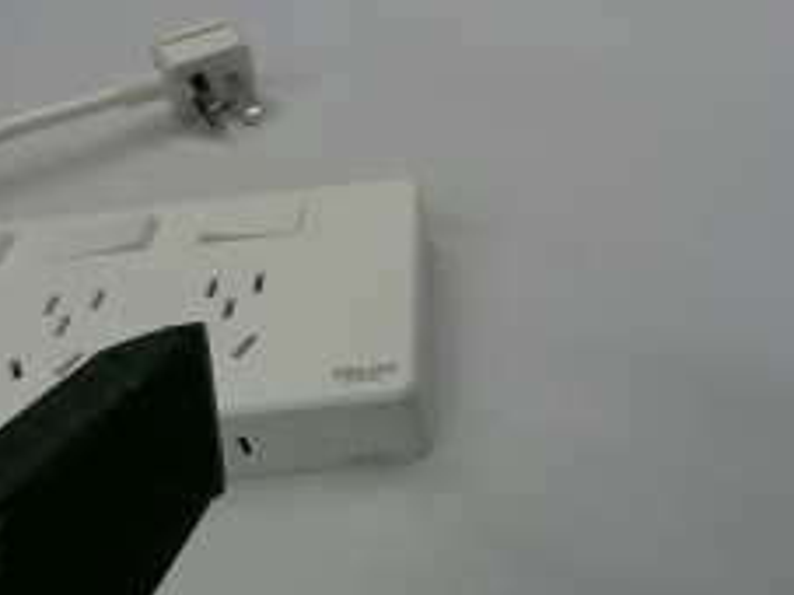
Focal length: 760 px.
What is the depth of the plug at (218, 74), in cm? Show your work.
Actual size ≈ 3.5 cm
Edges: (166, 90), (250, 65)
Apparent size = √((250 - 166)² + (90 - 65)²) = 88 px
Distance from the camera = focal length · actual size / apparent size = 760 · 3.5 / 88 = 30.2 cm
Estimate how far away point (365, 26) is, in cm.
37.4
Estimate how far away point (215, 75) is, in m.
0.308
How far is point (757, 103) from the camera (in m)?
0.293
